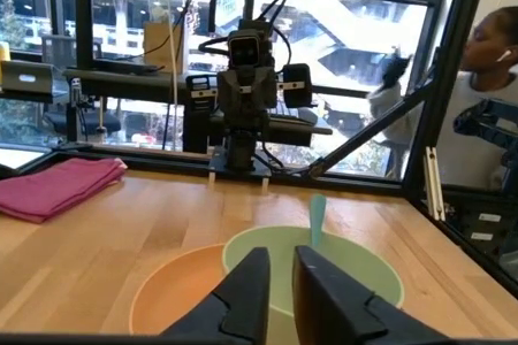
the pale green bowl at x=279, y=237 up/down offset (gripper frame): down: 4.4 inches
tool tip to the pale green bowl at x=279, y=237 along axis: 9.7 inches
